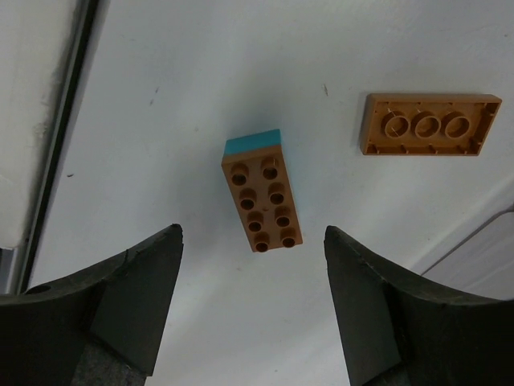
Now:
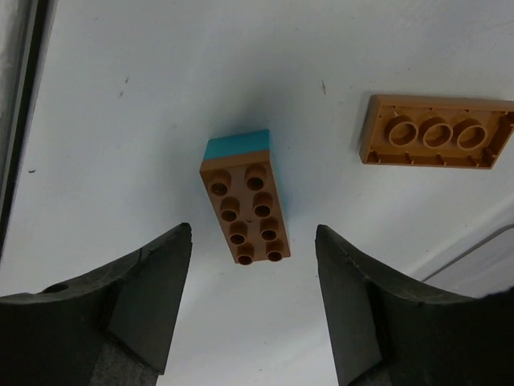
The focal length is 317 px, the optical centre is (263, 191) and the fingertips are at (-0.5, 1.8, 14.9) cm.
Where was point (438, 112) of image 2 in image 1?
[427, 106]
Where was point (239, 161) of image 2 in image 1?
[255, 154]
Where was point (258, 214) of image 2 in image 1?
[273, 202]
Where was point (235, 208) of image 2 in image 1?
[253, 197]
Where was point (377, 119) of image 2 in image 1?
[373, 114]
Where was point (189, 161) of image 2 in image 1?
[209, 159]
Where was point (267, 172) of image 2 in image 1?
[279, 163]
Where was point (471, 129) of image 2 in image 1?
[457, 121]
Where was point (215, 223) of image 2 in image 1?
[233, 214]
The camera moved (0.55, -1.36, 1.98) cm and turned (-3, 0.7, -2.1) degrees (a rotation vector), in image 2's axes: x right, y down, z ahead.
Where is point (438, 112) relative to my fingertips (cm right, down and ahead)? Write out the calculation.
In image 1: (427, 106)
Lens distortion: small
Corrected for the turn = (427, 106) rotated by (3, -0.7, 2.1) degrees = (428, 95)
Shift in y = 95 − 112 = -17 px
Pixels from centre = 95 − 191 = -96 px
Depth = (focal length × move down − pixels from centre × move ahead) ÷ shift = (317 × (-1.36) − (-96) × 1.98) ÷ (-17) = (-431.12 − (-190.08)) ÷ (-17) = -241.04 ÷ (-17) = 14.2 cm
Right of the camera ≈ 8.0 cm
Down from the camera ≈ -3.6 cm
Offset = (right, down, depth) − fingertips = (8.0, -3.6, 14.2) − (-0.5, 1.8, 14.9) = (8.5, -5.4, -0.7) cm
Would the fingertips close on that exact spot? no
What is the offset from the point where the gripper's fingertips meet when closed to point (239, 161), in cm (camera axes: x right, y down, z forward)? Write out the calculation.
In image 1: (255, 154)
Lens distortion: small
Corrected for the turn = (255, 154) rotated by (3, -0.7, 2.1) degrees = (253, 137)
Shift in y = 137 − 161 = -24 px
Pixels from centre = 137 − 191 = -54 px
Depth = (focal length × move down − pixels from centre × move ahead) ÷ shift = (317 × (-1.36) − (-54) × 1.98) ÷ (-24) = (-431.12 − (-106.92)) ÷ (-24) = -324.2 ÷ (-24) = 13.5 cm
Right of the camera = (x − centre x) × depth ÷ focal length = (239 − 263) × 13.5 ÷ 317 = -1.0 cm
Down from the camera = (y − centre y) × depth ÷ focal length = (161 − 191) × 13.5 ÷ 317 = -1.3 cm
Offset = (right, down, depth) − fingertips = (-1.0, -1.3, 13.5) − (-0.5, 1.8, 14.9) = (-0.5, -3.1, -1.4) cm
Would the fingertips close on that exact spot? no
